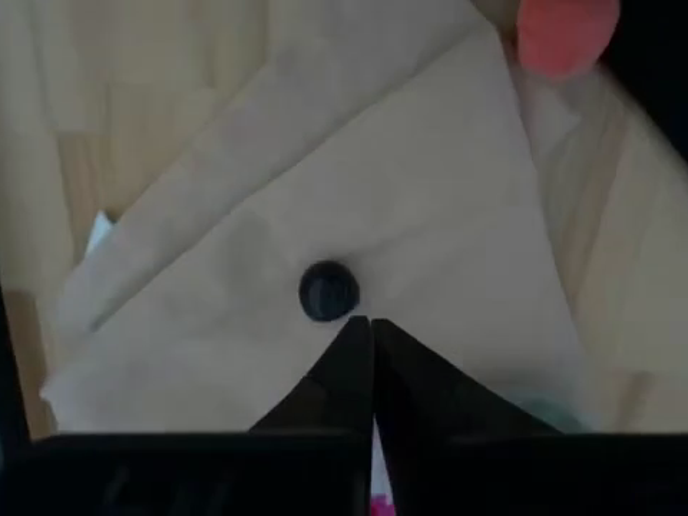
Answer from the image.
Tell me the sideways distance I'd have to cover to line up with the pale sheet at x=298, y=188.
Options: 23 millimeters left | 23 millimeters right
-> 23 millimeters left
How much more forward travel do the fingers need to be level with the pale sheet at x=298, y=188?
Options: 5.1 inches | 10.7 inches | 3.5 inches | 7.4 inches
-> 3.5 inches
